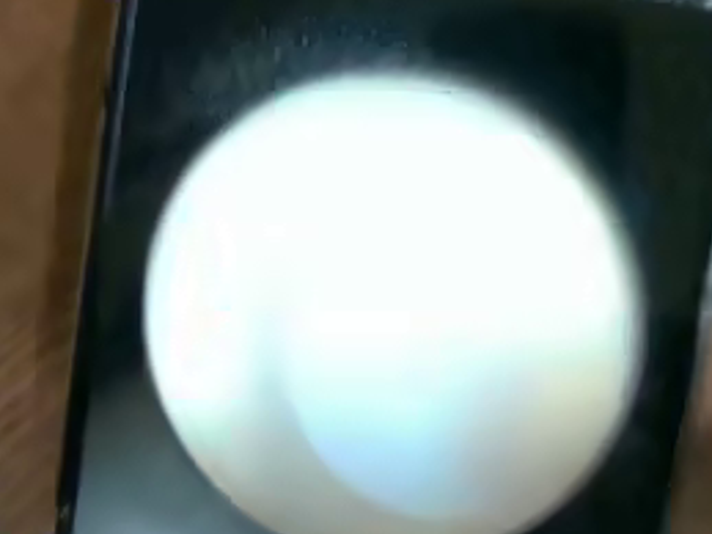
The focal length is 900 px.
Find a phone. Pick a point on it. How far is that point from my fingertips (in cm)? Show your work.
Where the fingertips would meet: at (399, 508), depth ≈ 9.5 cm
Phone: at (622, 70), depth ≈ 10.3 cm
Ahead = object depth - fingertip depth = 10.3 - 9.5 = 0.8 cm
Right of the fingertips ≈ 2.6 cm
Down from the fingertips ≈ -4.8 cm
Total distance = √(ahead² + right² + down²) = √(0.8² + 2.6² + (-4.8)²) = 5.5 cm
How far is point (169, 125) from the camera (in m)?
0.108
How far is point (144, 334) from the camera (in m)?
0.112
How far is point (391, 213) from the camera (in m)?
0.105
